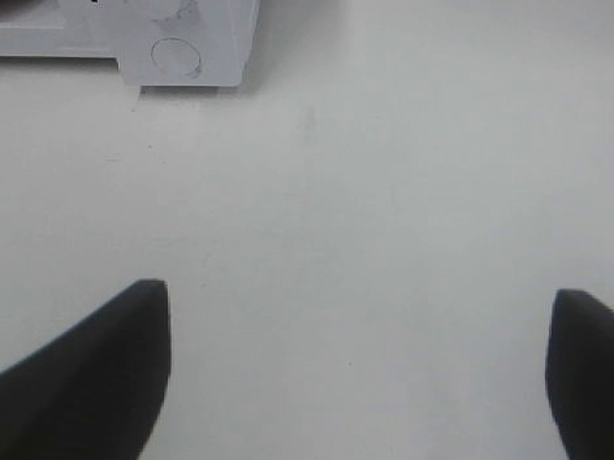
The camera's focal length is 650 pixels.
- How wide should I open the fingers to get around the round button at (176,57)? Report lengths in cm. A rough figure will do.
- 4 centimeters
- Tell me how far into the scene the round button at (176,57) sits, measured from the camera. Report lengths in cm. A rough figure will do.
- 49 centimeters
